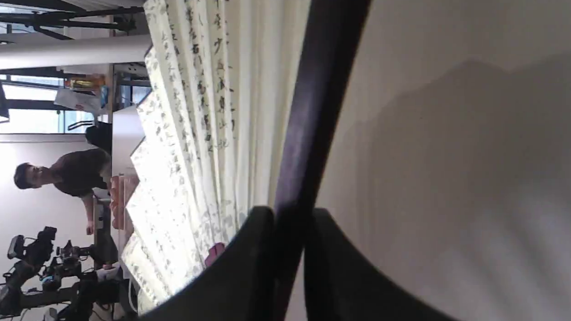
Q: More than 300 centimeters between the camera and the spot at pixel (87, 296)? (Y/N)
A: N.
Q: Estimate the camera's range to the spot at pixel (45, 152).
A: 343.1 centimeters.
Q: Pick the nearer of the spot at pixel (446, 17) and the spot at pixel (367, 190).
A: The spot at pixel (446, 17).
Q: how far away is the spot at pixel (521, 237) from the camera in this shot
A: 24.3 centimeters.
